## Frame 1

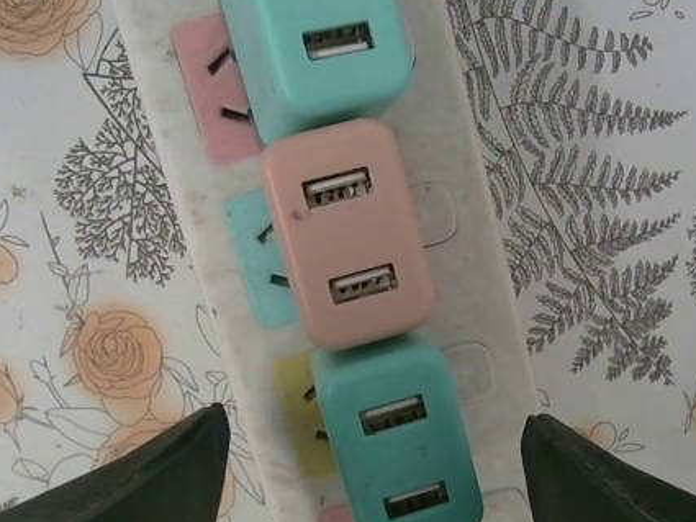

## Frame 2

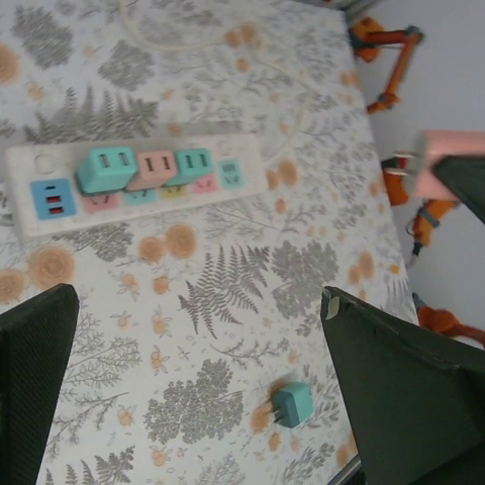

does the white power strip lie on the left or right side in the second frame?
left
